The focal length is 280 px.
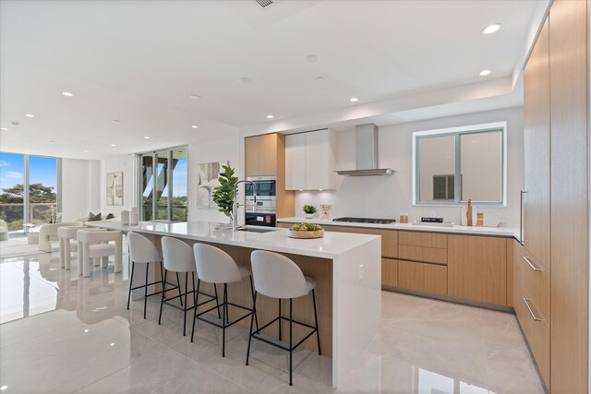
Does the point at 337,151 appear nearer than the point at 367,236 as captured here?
No

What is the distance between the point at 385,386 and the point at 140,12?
3.12m

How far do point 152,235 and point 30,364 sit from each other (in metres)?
1.77

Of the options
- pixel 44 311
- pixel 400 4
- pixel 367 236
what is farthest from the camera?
pixel 44 311

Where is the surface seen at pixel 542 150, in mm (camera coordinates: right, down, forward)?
(1601, -299, 1846)

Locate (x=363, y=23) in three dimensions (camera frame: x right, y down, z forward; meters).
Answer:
(0.52, -1.33, 2.19)

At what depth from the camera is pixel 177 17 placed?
2090 mm

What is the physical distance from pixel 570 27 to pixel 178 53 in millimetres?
2761

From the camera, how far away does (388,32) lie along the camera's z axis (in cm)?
231

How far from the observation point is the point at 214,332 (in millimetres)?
2678

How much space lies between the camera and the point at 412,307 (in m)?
3.33

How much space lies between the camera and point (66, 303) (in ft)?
11.2

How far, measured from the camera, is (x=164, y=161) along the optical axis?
8086 mm

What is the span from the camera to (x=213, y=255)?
2.32m

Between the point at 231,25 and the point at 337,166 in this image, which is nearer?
the point at 231,25

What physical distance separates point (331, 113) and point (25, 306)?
460 cm

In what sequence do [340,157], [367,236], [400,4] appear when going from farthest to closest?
1. [340,157]
2. [367,236]
3. [400,4]

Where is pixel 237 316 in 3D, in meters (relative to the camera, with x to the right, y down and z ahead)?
(-0.59, 1.21, 2.90)

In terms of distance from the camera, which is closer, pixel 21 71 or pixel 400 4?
pixel 400 4

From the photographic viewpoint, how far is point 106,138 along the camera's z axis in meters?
6.65

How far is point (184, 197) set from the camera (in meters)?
7.55

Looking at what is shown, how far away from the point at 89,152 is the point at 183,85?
285 inches

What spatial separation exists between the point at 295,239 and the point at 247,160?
316cm
